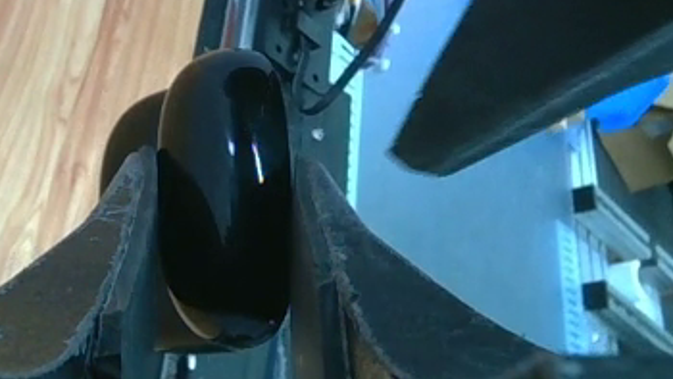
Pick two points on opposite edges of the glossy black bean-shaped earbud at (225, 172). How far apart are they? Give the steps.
Real span ≈ 4.9 cm
Edges: (222, 345), (228, 50)
Span in the image = √((228 − 222)² + (345 − 50)²) = 295 px
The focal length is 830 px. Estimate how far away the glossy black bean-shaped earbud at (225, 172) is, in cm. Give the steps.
Distance = focal length × real span ÷ span in the image = 830 × 4.9 ÷ 295 = 13.8 cm
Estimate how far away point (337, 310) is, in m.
0.09
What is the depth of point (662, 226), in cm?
380.6
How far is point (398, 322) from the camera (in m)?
0.08
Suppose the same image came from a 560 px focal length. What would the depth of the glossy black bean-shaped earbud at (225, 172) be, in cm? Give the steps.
Distance = focal length × real span ÷ span in the image = 560 × 4.9 ÷ 295 = 9.3 cm
